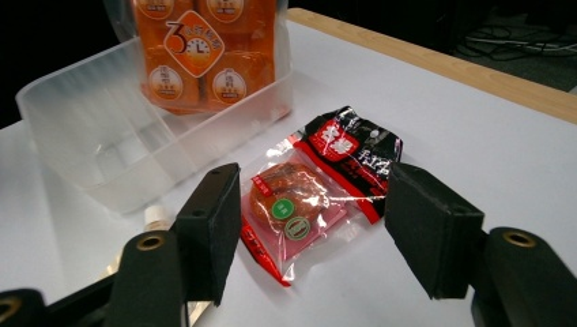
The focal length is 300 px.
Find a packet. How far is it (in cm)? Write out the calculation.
Position in the image: (313, 184)
Opposite edges: (244, 242), (394, 134)
Size in the image = sqrt((394 - 244)**2 + (242 - 134)**2) = 185 px
Real size ~ 14.9 cm
Distance from the camera = focal length * real size / size in the image = 300 * 14.9 / 185 = 24.2 cm
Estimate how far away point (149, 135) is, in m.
0.347
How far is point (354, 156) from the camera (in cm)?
25.5
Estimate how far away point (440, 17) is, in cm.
142.1
